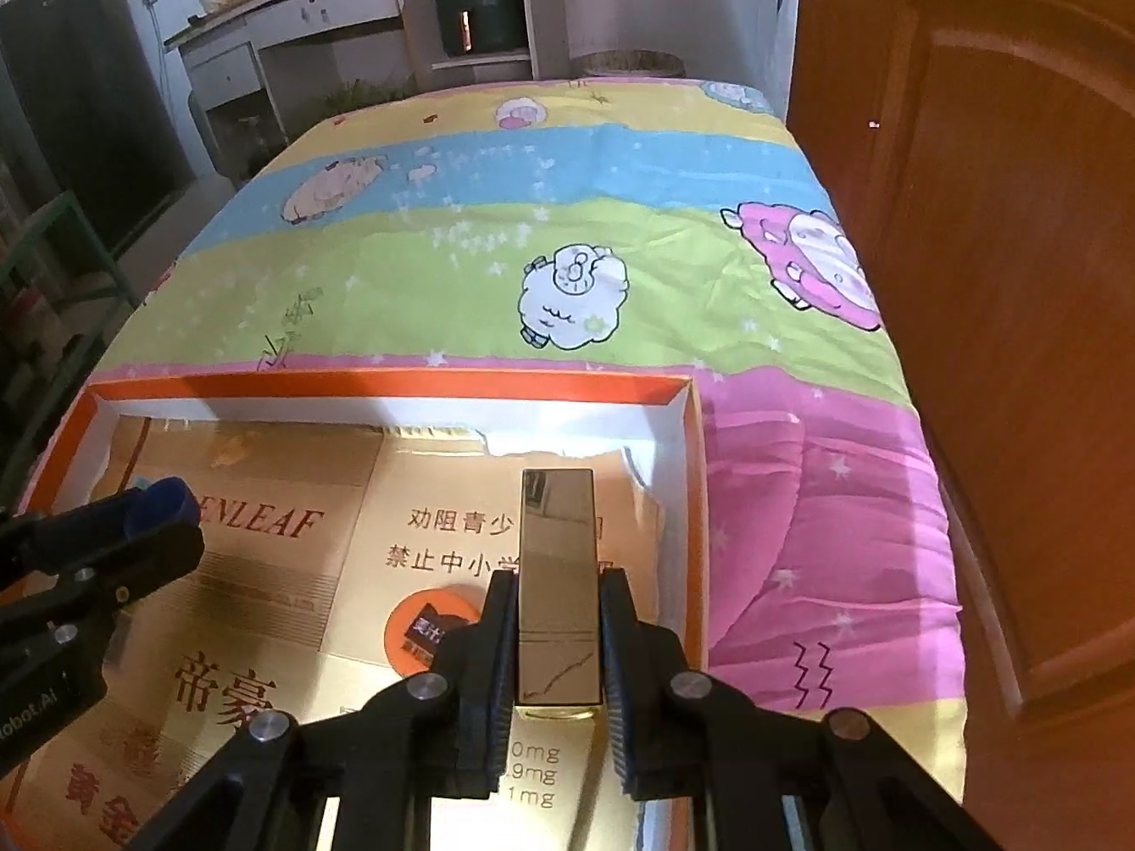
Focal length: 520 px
### Reading the photo left to right like a line of English text, do you come to the tray at <396, 389> before or after the photo's centre?
before

### Suppose the image is cut in two down the middle and only the right piece is saved. Is the part of the tray at <396, 389> in the saved piece?
no

